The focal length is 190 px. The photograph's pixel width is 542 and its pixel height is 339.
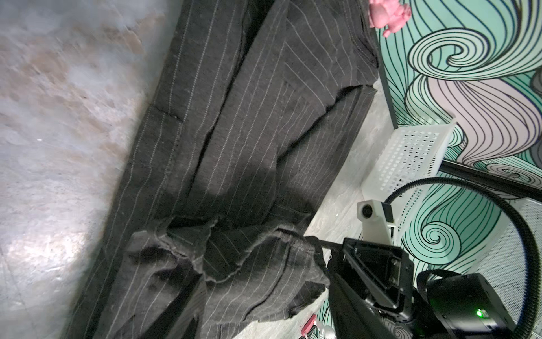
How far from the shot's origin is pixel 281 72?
6.60 inches

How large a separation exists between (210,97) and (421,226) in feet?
2.638

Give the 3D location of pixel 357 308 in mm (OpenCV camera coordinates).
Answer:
(33, 47, 70)

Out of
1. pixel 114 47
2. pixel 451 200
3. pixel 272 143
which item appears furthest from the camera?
pixel 451 200

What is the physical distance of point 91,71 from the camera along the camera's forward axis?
4.25 inches

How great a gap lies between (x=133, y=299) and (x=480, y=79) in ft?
1.745

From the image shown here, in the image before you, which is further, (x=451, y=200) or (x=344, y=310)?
(x=451, y=200)

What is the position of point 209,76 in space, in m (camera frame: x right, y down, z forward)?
(-0.040, -0.061, 0.128)

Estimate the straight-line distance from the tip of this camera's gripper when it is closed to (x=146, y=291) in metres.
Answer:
0.089

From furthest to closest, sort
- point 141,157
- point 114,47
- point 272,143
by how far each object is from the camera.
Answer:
1. point 272,143
2. point 141,157
3. point 114,47

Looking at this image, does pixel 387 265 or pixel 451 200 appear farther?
pixel 451 200

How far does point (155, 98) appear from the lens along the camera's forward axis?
130 millimetres

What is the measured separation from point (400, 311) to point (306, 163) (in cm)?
19.4

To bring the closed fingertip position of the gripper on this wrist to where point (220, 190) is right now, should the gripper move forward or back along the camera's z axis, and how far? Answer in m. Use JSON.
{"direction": "forward", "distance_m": 0.072}

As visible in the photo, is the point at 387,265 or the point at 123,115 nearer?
the point at 123,115

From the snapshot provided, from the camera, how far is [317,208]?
1.051ft

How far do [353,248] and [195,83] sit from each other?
9.22 inches

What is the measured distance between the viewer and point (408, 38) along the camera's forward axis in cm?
30.0

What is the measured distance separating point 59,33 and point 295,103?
18.3 centimetres

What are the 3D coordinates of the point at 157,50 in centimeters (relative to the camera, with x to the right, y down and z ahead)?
(-7.2, -7.5, 12.4)

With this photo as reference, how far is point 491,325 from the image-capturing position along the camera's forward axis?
0.704ft

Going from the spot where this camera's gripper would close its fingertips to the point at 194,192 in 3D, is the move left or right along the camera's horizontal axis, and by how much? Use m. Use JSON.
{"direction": "left", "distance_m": 0.058}

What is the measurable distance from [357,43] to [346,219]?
402mm

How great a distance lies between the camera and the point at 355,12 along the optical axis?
0.724ft

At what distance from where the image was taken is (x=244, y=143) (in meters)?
0.169

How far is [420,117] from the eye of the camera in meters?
0.462

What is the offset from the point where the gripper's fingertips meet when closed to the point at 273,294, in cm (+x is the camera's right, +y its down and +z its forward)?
(0.6, 5.7, 8.5)
